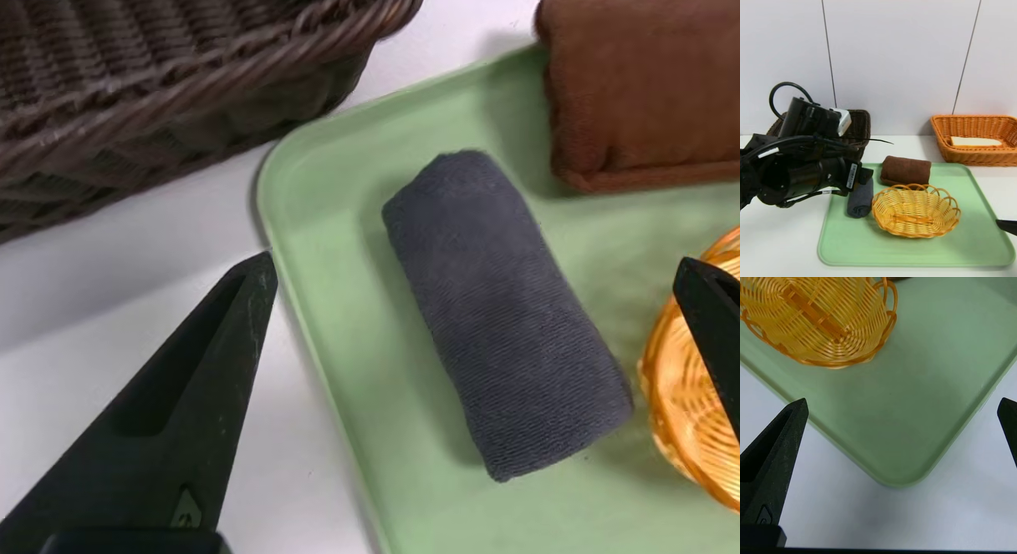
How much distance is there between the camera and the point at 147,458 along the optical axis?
0.073 m

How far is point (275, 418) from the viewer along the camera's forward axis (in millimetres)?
232

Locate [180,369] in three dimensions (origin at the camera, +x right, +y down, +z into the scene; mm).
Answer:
(-30, 15, 89)

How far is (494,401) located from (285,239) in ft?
0.391

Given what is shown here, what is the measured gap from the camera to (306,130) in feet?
0.817

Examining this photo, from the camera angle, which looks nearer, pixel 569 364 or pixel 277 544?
pixel 569 364

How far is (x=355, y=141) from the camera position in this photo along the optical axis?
0.257 meters

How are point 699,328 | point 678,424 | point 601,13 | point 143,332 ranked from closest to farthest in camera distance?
point 699,328
point 678,424
point 601,13
point 143,332

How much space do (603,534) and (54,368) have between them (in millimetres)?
241

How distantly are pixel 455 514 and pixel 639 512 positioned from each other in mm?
74

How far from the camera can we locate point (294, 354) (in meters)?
0.238

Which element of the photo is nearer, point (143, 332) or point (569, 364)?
point (569, 364)

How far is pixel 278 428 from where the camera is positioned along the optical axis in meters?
0.230

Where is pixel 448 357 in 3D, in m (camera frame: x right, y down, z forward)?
(0.029, 0.030, 0.195)

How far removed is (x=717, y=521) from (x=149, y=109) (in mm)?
251

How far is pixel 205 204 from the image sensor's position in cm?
26.1

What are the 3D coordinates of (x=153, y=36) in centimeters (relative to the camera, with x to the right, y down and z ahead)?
(-10.3, -11.5, 27.2)

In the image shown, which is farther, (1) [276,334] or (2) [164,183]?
(2) [164,183]

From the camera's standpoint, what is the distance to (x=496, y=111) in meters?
0.253

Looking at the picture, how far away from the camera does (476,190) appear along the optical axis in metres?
0.194

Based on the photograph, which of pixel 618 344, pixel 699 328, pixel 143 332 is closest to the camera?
pixel 699 328

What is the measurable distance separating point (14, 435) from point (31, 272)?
71 mm

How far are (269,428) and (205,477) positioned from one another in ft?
0.490
